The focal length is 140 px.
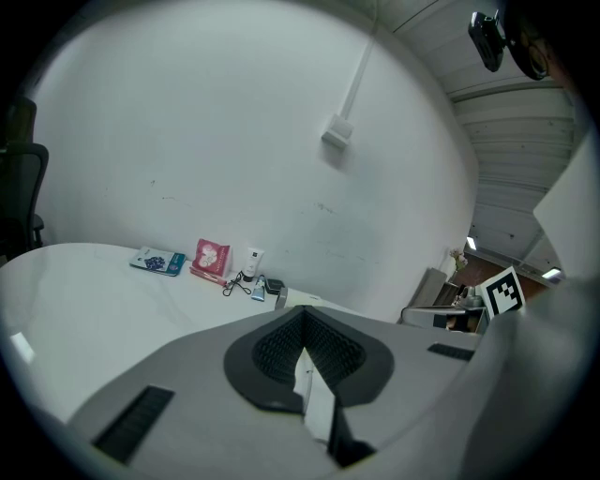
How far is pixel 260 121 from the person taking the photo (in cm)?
35.3

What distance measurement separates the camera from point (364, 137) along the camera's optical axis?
0.455 metres

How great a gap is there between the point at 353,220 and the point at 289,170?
30.8 centimetres

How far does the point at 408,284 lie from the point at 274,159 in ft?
3.443

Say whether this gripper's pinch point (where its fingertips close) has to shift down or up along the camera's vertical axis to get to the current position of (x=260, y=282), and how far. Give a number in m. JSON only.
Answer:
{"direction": "down", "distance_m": 0.087}

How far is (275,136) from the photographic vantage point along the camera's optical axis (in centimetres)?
37.9

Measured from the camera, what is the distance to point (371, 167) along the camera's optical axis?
497mm

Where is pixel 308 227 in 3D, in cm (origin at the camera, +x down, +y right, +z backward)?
(-3.8, 3.0, -48.7)

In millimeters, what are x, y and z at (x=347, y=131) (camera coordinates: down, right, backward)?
(-353, 155, -391)

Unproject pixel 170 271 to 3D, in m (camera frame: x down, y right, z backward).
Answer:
(0.090, -0.353, -0.298)

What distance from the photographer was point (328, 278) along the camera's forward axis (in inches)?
22.22

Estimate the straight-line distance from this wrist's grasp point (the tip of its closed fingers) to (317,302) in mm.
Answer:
274

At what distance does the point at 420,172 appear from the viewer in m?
0.593

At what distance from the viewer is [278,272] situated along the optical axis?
1.623 feet

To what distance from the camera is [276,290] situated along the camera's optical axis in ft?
1.398

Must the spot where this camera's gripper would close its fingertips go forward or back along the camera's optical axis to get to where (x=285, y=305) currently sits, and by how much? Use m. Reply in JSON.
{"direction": "forward", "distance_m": 0.217}

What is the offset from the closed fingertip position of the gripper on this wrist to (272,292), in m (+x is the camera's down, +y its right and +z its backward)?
(0.119, -0.096, -0.313)

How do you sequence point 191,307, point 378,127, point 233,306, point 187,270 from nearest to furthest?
point 191,307, point 233,306, point 187,270, point 378,127

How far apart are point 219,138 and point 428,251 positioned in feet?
4.232

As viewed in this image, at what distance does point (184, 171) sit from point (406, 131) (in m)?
0.952

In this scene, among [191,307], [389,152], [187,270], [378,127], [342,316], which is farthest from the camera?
[389,152]

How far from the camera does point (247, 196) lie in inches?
16.00

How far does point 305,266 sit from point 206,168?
0.464 meters

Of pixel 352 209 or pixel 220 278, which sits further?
pixel 352 209

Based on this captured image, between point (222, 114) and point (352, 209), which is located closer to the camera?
point (222, 114)

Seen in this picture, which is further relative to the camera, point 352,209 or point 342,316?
point 352,209

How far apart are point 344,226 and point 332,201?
11.1 cm
